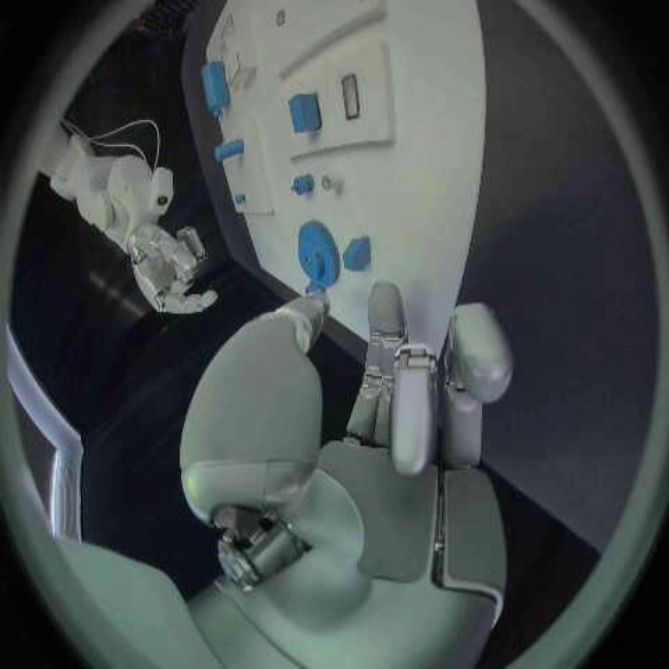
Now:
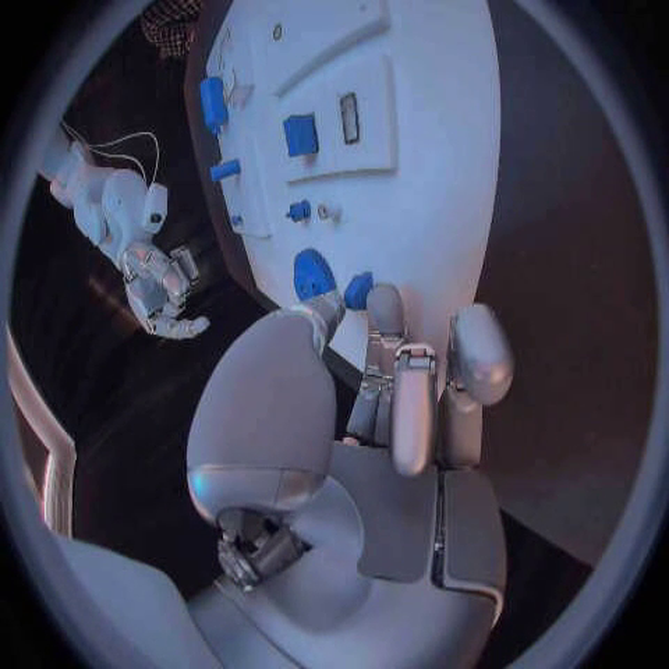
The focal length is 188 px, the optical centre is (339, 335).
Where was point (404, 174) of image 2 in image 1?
[401, 147]
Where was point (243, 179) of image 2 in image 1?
[246, 158]
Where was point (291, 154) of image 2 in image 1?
[295, 130]
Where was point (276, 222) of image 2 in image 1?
[280, 197]
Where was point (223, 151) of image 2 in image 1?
[225, 132]
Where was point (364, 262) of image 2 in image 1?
[365, 230]
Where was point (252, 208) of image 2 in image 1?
[256, 186]
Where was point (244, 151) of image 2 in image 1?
[247, 131]
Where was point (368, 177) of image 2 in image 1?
[368, 150]
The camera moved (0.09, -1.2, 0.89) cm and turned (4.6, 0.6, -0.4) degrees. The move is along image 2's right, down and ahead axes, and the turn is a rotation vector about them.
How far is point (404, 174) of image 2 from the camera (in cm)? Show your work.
In image 1: (401, 147)
Lens distortion: too large to triangulate
Depth by eye ≈ 8.7 cm
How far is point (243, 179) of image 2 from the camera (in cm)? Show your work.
In image 1: (246, 158)
Lens distortion: too large to triangulate
Depth by eye ≈ 20.0 cm
